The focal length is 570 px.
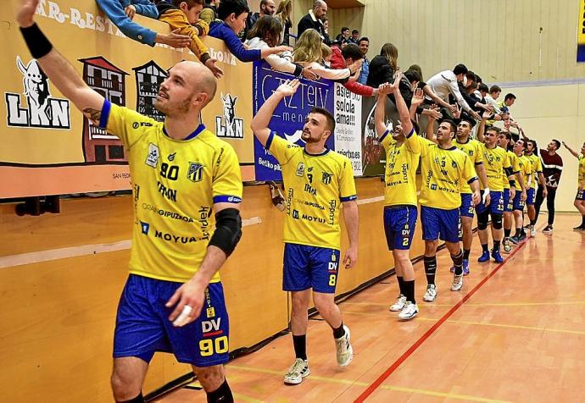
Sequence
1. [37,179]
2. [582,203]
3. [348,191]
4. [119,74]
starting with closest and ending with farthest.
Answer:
[37,179], [119,74], [348,191], [582,203]

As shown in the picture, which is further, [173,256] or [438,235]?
[438,235]

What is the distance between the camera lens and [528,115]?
19.4m

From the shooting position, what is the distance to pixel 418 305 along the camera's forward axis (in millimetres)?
7230

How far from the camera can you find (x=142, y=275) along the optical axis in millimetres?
2818

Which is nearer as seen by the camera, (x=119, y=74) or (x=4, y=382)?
(x=4, y=382)

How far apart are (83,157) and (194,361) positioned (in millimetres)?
1506

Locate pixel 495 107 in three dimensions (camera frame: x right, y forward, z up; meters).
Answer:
(5.09, 14.34, 2.37)

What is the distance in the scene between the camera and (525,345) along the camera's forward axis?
5473 millimetres

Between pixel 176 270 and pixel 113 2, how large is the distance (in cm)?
185

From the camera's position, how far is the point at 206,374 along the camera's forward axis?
2.87 m

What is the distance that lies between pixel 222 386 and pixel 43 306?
48.2 inches

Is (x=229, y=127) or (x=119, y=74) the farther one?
(x=229, y=127)

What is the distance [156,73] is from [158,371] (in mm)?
2199

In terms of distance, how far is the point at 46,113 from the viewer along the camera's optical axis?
10.7 ft

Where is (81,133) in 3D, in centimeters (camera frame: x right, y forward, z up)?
(-129, 351, 42)

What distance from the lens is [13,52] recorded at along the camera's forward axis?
3043mm

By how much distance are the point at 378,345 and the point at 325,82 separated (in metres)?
3.03

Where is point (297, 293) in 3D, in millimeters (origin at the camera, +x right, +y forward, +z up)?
(37, 4551, -732)

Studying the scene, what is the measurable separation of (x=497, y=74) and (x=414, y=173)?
1414 cm

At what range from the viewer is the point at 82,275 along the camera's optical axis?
3613 millimetres

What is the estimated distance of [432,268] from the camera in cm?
748

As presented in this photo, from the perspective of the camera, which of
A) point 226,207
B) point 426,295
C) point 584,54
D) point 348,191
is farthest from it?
point 584,54
